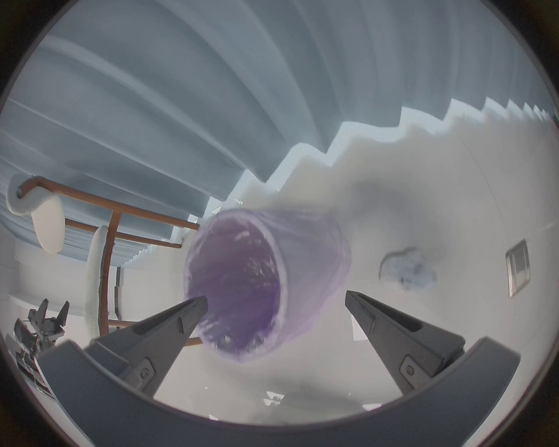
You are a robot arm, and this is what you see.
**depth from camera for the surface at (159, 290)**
~80.4 cm

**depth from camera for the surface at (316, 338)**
~32.4 cm

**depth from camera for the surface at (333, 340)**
~30.1 cm

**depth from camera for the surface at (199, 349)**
~53.2 cm

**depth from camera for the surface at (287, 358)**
~34.2 cm

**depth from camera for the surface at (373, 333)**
~6.1 cm

